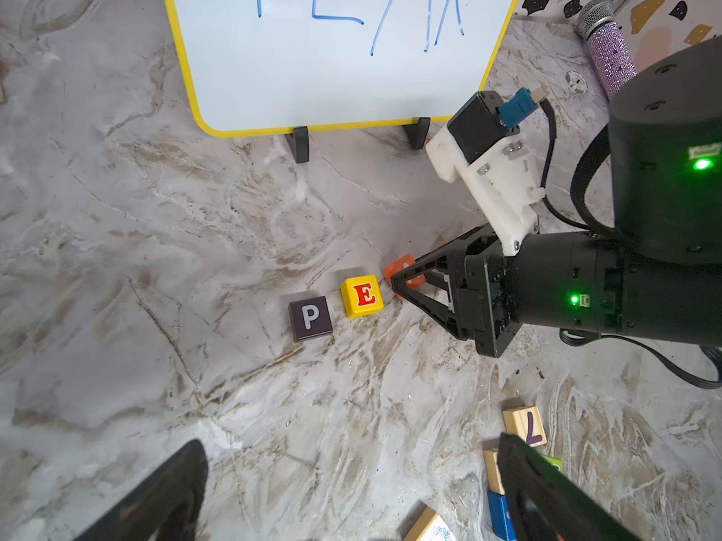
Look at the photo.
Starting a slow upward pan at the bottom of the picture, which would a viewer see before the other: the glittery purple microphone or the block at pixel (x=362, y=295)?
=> the block
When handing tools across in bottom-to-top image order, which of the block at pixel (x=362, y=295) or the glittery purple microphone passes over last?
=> the glittery purple microphone
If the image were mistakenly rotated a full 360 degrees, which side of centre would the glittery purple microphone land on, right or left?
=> right
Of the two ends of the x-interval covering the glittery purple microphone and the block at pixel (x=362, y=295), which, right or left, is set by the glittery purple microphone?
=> right
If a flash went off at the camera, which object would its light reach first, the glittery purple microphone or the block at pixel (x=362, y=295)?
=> the block
